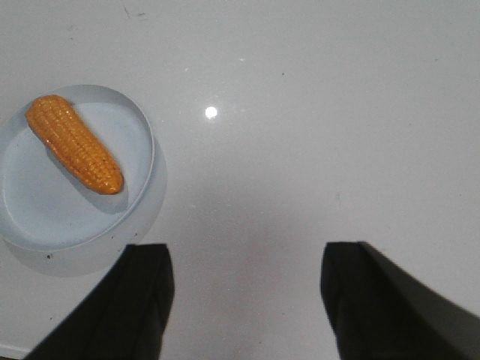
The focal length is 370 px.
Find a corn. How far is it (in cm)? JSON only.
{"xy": [52, 118], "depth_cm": 36.9}
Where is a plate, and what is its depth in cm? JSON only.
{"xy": [50, 214], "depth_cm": 37.7}
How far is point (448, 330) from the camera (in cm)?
6.9
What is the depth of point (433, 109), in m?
0.379
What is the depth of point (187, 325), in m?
0.330
